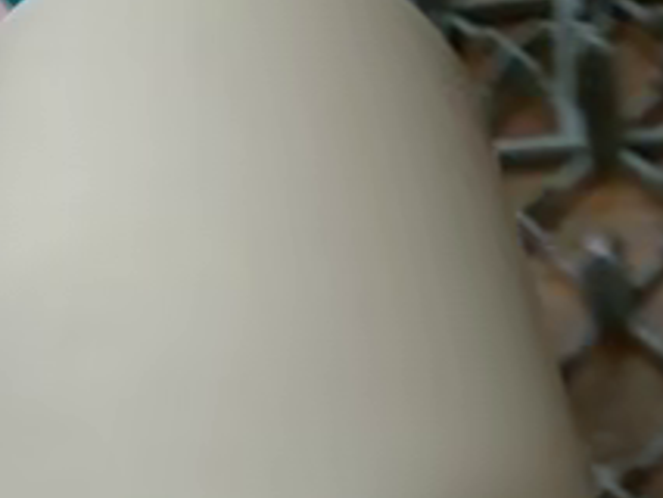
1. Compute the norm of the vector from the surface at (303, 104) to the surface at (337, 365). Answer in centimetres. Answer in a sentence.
As the crow flies, the surface at (303, 104) to the surface at (337, 365) is 2.4 centimetres.
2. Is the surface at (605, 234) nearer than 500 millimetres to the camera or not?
yes
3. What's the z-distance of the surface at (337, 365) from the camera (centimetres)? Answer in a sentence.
The surface at (337, 365) appears at a camera distance of 6.9 centimetres.
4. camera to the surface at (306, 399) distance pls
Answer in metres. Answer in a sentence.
The surface at (306, 399) appears at a camera distance of 0.066 metres.
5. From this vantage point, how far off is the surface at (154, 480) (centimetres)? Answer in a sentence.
The z-distance from the camera to the surface at (154, 480) is 6.3 centimetres.
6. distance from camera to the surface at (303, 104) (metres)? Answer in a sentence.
The surface at (303, 104) appears at a camera distance of 0.083 metres.
